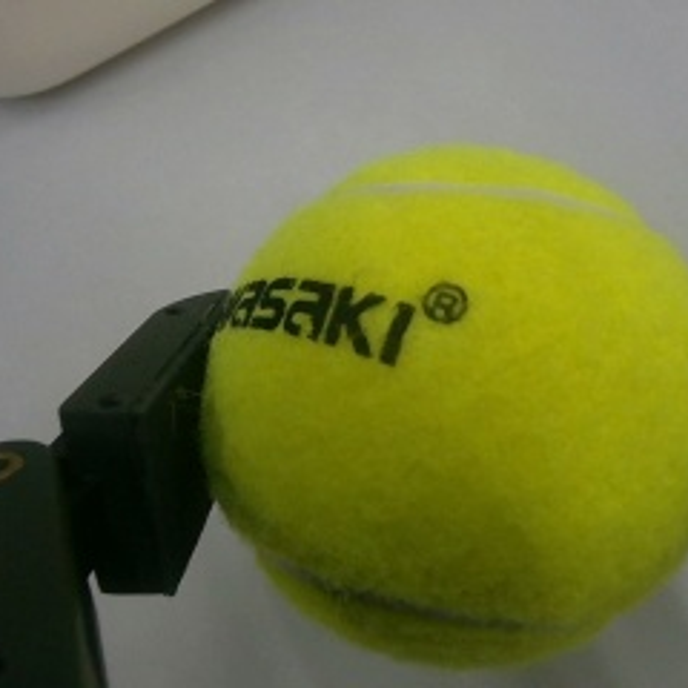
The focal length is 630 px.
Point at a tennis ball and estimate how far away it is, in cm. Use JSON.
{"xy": [468, 379], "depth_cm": 6.6}
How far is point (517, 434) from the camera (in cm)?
6.5
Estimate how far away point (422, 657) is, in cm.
7.4
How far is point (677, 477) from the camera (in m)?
0.070
